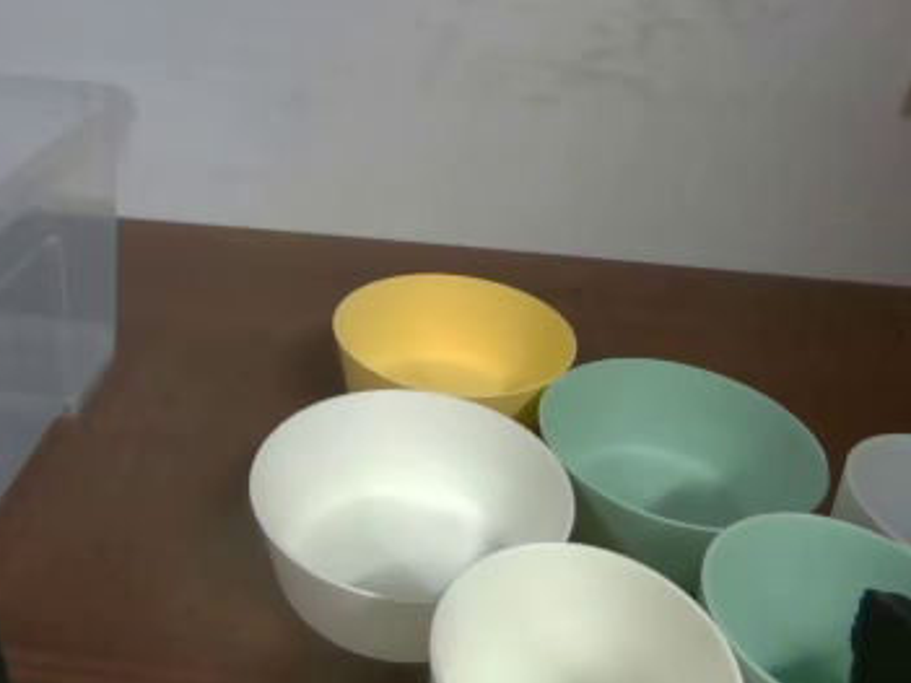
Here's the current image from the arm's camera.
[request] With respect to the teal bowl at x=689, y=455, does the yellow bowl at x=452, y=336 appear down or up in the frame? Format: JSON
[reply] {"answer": "up"}
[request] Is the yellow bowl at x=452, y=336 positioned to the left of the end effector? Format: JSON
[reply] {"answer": false}
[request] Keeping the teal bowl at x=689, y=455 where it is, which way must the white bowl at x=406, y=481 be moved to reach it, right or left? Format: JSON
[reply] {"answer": "right"}
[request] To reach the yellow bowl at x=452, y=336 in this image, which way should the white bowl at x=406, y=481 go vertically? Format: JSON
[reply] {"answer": "up"}
